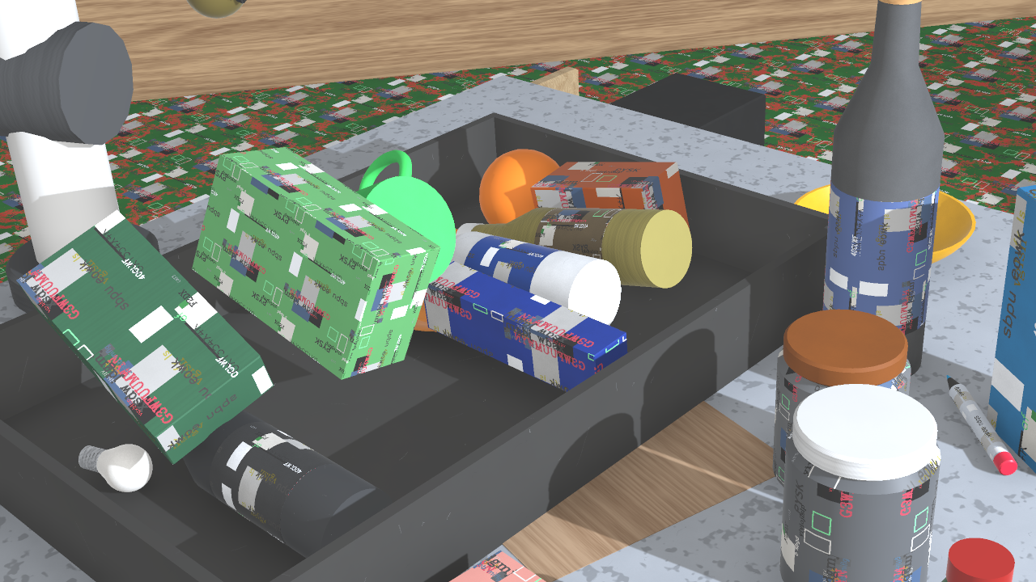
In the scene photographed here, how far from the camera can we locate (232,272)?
0.998 metres

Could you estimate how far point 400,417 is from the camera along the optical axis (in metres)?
1.017

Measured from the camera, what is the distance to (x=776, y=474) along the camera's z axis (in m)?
0.921

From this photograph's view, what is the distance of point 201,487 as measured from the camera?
924 mm

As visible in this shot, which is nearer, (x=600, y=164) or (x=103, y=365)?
(x=103, y=365)

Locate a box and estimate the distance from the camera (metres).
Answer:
(146, 335), 0.913 metres

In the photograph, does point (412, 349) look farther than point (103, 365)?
Yes

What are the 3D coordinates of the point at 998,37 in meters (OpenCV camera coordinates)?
(1.500, -0.792, 4.290)

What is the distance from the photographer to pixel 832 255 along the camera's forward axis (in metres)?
1.007

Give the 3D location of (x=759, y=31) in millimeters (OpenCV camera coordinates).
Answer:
(766, -822, 4355)

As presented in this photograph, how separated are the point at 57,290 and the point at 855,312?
0.538 meters

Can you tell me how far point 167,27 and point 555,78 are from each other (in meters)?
1.654

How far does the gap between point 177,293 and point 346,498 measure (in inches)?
7.88

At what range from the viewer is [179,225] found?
4.384 feet

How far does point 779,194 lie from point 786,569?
574 mm

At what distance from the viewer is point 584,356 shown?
0.965 metres

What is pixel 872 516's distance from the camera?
2.504 ft
